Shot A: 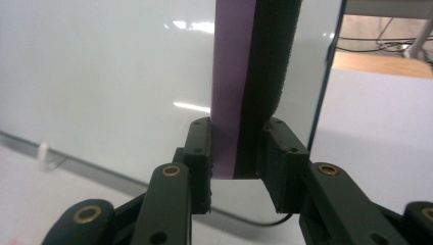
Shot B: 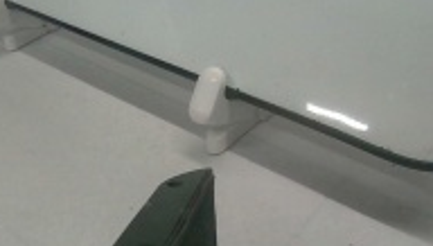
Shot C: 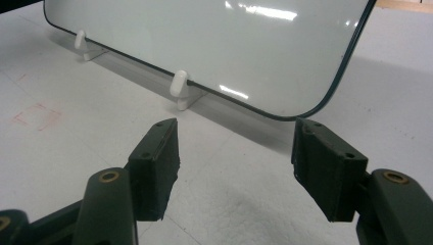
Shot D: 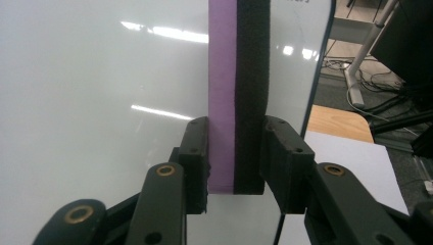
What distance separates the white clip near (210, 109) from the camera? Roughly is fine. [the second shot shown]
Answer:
around 20 centimetres
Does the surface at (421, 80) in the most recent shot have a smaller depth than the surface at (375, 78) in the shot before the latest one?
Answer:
no
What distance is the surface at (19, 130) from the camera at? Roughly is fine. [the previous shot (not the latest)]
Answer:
around 21 centimetres
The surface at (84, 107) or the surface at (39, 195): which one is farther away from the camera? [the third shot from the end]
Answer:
the surface at (84, 107)
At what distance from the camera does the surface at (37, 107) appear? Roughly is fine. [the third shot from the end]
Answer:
around 27 centimetres
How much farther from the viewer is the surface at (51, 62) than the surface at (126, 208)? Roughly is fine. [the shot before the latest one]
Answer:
around 23 centimetres
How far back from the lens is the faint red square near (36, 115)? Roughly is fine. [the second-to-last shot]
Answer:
around 22 centimetres
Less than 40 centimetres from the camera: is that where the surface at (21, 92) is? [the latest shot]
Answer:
yes
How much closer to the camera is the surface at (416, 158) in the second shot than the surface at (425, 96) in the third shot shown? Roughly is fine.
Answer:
4 centimetres
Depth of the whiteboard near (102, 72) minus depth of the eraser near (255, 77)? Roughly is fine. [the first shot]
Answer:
around 14 centimetres
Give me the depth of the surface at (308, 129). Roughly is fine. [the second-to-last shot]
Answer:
around 9 centimetres
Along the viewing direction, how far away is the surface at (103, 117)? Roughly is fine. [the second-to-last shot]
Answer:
around 21 centimetres
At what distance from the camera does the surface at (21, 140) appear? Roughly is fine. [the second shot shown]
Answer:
around 25 centimetres
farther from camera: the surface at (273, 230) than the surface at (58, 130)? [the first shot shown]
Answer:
no
